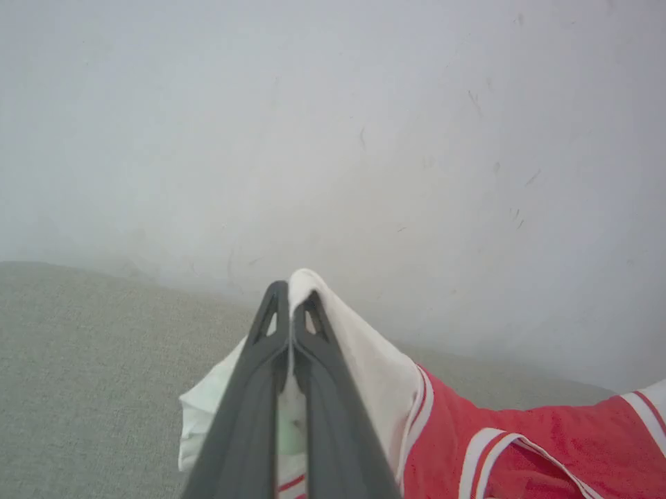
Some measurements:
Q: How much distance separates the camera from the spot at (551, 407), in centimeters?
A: 28.8
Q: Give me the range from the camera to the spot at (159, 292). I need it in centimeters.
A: 40.6
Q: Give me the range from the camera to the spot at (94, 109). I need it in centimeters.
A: 39.2
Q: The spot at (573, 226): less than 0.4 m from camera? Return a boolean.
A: False
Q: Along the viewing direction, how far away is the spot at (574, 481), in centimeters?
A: 23.9
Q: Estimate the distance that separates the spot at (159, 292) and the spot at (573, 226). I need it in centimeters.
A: 62.8
